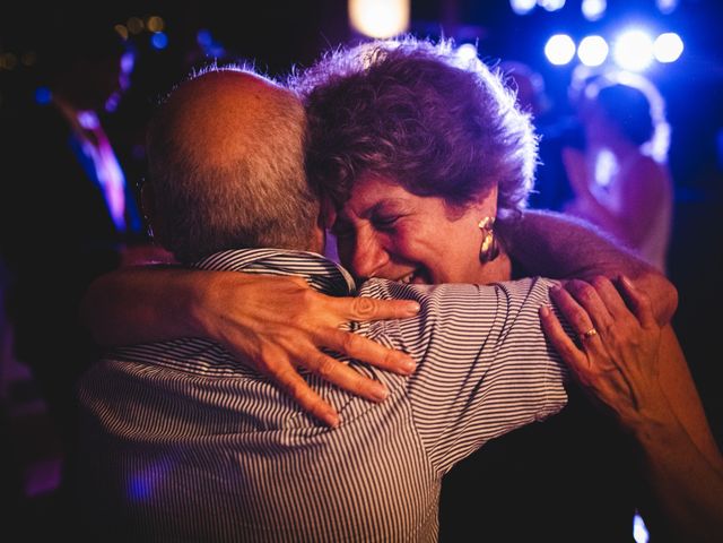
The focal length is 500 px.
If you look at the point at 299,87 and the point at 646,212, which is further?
the point at 646,212

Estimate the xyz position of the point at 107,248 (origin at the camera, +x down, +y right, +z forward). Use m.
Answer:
(-0.14, -1.48, 2.92)

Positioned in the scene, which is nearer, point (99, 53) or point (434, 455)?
point (434, 455)

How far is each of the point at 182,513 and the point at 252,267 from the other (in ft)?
1.83

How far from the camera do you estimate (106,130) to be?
3879 mm

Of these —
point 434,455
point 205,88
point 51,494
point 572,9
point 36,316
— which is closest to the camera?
point 434,455

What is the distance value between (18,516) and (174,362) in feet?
8.95

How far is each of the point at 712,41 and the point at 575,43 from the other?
1933 mm

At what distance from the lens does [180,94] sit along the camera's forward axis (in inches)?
49.9

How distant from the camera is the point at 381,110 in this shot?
152 cm

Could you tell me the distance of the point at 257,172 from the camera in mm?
1202

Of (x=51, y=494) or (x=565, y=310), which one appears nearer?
(x=565, y=310)

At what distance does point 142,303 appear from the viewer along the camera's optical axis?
1401 mm

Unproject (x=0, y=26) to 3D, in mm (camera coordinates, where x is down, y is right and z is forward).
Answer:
(-3178, -4691, 6512)

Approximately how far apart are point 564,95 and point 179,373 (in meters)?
9.56

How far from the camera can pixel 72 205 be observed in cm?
306

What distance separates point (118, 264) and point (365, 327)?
229 cm

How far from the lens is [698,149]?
856 cm

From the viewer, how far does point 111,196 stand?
359 centimetres

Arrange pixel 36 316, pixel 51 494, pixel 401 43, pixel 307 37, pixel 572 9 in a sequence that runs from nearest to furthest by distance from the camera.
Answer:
pixel 401 43 → pixel 36 316 → pixel 51 494 → pixel 307 37 → pixel 572 9

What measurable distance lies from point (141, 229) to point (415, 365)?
3371mm

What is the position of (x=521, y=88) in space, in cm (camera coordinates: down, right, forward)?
(-128, 113, 353)

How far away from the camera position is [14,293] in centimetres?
269
